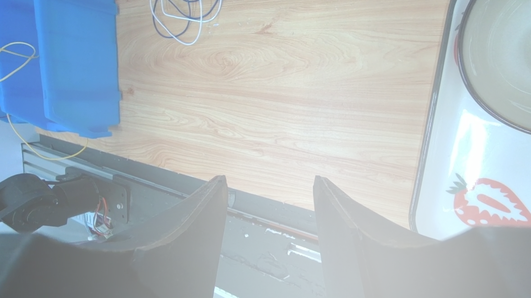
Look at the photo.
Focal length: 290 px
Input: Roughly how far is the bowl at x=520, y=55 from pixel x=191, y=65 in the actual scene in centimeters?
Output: 35.3
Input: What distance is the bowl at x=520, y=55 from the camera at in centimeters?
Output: 21.5
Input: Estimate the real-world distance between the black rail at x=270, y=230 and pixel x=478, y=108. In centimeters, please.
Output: 25.8
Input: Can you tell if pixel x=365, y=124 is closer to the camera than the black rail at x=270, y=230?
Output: yes
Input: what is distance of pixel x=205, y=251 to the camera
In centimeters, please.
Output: 10.3
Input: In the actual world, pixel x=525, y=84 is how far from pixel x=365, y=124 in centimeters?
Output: 12.7
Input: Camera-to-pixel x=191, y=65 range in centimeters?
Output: 40.3
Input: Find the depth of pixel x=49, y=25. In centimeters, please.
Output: 38.6
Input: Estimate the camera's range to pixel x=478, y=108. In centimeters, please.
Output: 24.2
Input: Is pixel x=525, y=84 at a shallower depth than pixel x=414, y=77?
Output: yes
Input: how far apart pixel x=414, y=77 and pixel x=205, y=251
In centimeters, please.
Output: 25.2
